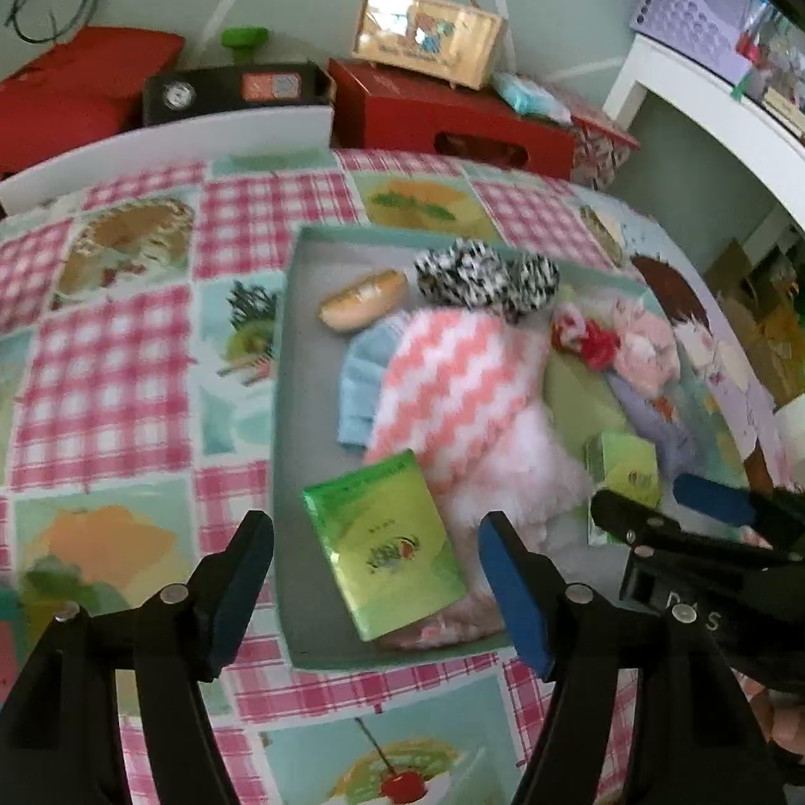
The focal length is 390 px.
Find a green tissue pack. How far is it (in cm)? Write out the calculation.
Position in the image: (385, 547)
Edge pixels: (330, 568), (442, 522)
Span in pixels = sqrt((442 - 330)^2 + (568 - 522)^2) = 121 px
Physical span: about 4.5 cm
Distance = focal length * physical span / span in pixels = 390 * 4.5 / 121 = 14.5 cm
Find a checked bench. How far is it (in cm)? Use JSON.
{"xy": [104, 377], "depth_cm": 18.1}
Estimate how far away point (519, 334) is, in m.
0.181
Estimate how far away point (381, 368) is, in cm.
17.8
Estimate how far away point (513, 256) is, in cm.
23.6
